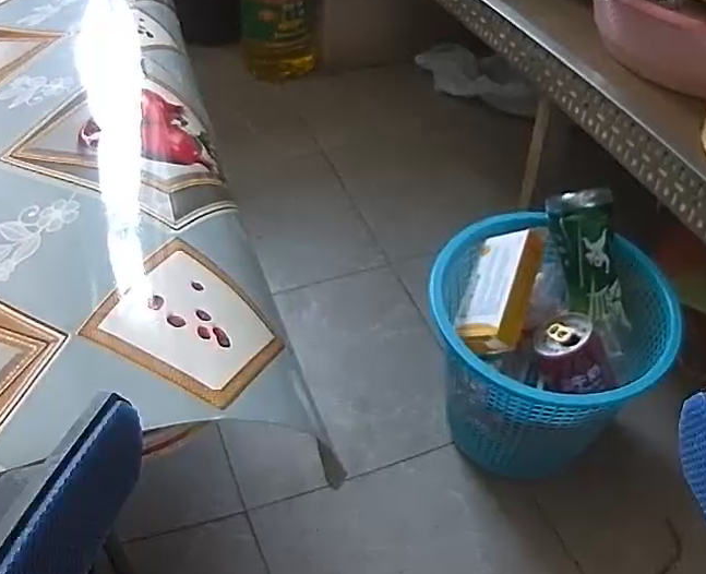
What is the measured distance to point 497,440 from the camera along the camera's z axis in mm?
652

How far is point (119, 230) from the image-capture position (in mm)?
280

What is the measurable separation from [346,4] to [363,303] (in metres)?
0.655

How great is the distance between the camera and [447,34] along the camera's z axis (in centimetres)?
132.5

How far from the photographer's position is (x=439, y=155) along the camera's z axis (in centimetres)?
113.4

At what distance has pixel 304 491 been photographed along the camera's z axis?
0.708 metres

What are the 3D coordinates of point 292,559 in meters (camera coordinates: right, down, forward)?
(-0.065, 0.281, 0.652)

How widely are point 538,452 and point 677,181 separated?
298 mm

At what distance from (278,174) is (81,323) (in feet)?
2.856

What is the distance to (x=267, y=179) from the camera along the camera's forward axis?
1.080m

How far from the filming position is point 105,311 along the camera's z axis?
247 mm

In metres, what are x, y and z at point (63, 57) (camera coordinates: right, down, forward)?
(-0.199, -0.149, 0.404)

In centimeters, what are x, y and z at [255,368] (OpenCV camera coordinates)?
(-3.6, 3.0, 24.7)

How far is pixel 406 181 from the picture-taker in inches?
42.45

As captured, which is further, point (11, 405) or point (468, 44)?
point (468, 44)

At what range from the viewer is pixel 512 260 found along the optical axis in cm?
62.7

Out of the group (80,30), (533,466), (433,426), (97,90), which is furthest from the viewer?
(433,426)

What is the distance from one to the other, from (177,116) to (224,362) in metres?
0.187

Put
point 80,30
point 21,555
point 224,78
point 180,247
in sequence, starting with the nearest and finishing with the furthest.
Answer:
point 21,555
point 180,247
point 80,30
point 224,78

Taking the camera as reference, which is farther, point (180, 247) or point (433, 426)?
point (433, 426)

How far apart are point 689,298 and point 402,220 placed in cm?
44.9

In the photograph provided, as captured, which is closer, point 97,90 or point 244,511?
point 97,90

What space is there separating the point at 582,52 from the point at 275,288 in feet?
1.643
